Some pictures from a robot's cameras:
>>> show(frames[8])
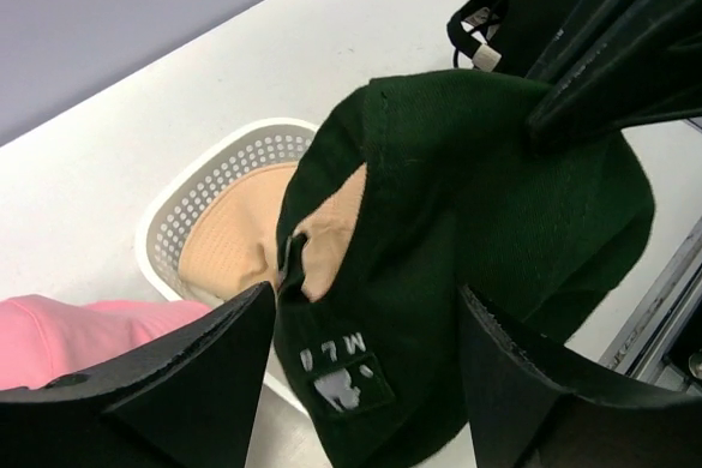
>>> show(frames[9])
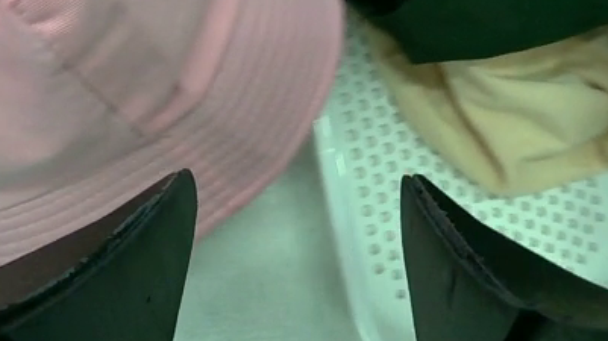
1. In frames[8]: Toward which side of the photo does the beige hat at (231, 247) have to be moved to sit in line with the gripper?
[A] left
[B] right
[B] right
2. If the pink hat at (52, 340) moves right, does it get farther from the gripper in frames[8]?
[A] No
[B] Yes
[A] No
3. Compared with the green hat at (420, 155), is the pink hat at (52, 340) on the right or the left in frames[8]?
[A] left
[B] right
[A] left
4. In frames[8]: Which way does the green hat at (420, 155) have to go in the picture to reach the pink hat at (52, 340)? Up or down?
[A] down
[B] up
[A] down
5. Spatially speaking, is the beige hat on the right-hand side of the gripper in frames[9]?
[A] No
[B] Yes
[B] Yes
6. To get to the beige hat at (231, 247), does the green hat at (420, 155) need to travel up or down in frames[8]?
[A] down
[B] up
[A] down
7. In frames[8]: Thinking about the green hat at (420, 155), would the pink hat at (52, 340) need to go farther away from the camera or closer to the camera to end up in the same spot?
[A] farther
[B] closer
[B] closer
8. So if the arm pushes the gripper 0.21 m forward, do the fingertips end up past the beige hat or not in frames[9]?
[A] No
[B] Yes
[B] Yes
